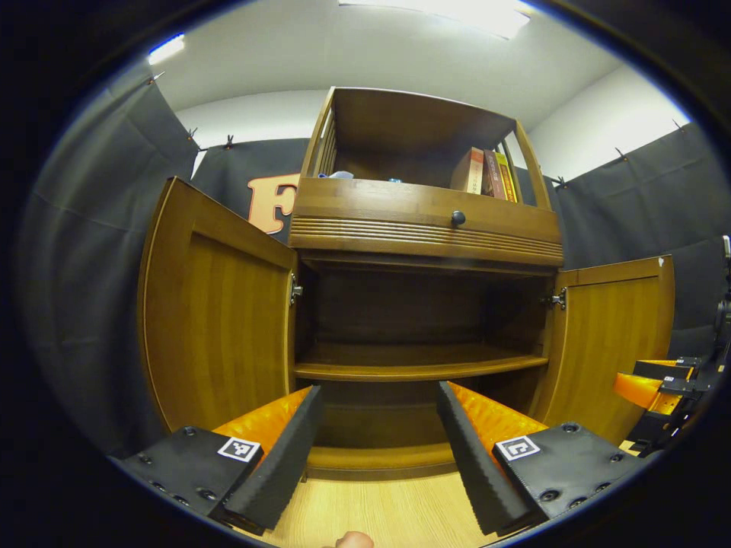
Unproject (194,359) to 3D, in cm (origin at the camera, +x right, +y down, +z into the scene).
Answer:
(-13.2, 7.3, 14.2)

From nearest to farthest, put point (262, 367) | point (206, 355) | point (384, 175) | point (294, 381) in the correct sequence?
1. point (206, 355)
2. point (262, 367)
3. point (294, 381)
4. point (384, 175)

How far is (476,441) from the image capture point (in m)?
0.07

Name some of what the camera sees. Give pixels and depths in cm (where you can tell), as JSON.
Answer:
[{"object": "light wooden floor", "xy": [387, 510]}, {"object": "single round black knob", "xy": [458, 218], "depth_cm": 38.4}, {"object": "shoe cabinet", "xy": [426, 228], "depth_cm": 39.2}]

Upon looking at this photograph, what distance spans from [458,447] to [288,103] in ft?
5.90

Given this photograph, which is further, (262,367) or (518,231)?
(518,231)

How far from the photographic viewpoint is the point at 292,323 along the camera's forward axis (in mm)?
365

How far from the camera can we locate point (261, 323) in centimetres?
26.9

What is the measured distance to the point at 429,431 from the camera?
0.57 meters

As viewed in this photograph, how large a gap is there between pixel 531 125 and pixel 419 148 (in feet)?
6.00

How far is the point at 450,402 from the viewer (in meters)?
0.11

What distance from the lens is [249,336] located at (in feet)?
0.78

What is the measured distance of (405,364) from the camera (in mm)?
456

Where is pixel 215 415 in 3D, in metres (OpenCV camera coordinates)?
(-0.136, 0.141, 0.151)

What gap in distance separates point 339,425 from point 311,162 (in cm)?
82.0

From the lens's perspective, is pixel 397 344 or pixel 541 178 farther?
pixel 397 344

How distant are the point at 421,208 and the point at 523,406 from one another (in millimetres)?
589

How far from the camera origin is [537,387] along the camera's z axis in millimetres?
401
